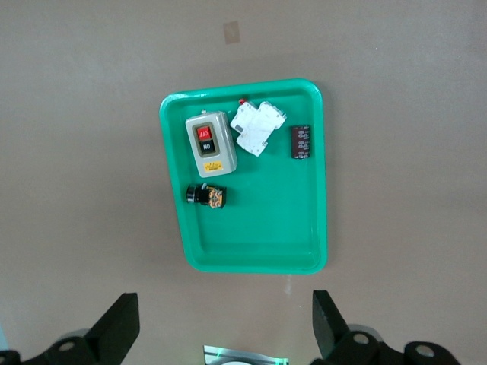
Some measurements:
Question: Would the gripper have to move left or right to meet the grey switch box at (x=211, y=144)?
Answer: left

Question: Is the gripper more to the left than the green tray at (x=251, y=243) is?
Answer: Yes

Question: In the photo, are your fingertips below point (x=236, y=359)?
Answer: No

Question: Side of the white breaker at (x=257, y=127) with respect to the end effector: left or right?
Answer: right

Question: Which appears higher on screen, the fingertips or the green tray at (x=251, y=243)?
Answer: The green tray at (x=251, y=243)

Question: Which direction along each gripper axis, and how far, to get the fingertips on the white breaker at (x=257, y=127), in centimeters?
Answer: right: 2.8, then up: 12.6, then forward: 30.2

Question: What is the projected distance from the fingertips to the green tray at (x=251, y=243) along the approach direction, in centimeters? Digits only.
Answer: 39.1

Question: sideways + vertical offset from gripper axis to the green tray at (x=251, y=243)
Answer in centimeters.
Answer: right: 2.0, then down: 8.2

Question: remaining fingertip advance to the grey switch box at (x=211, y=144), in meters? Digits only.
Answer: 0.306

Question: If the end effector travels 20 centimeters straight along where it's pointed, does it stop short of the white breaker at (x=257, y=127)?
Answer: Yes

